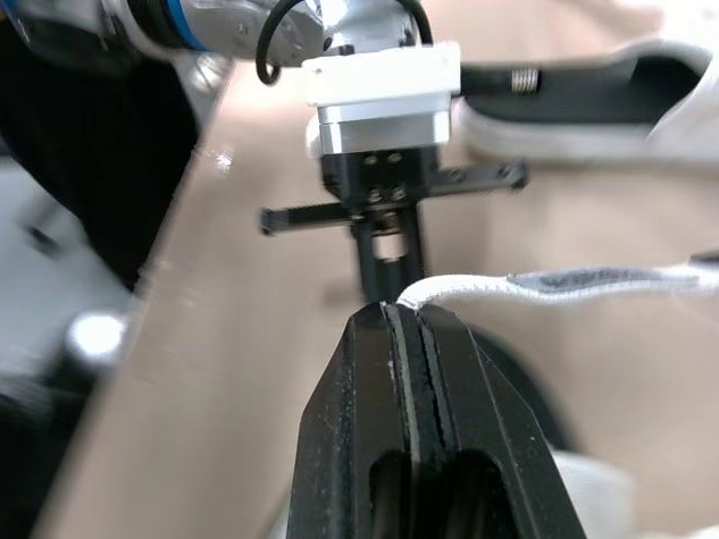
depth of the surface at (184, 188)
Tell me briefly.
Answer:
It's 32.3 cm away.
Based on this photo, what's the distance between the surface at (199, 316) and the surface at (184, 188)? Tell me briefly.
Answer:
I get 11.5 cm.
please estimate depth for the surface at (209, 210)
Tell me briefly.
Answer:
That's 30.5 cm.
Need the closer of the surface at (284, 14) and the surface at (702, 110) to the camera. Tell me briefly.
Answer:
The closer one is the surface at (284, 14).
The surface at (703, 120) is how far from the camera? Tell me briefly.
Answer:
The depth is 24.9 cm.
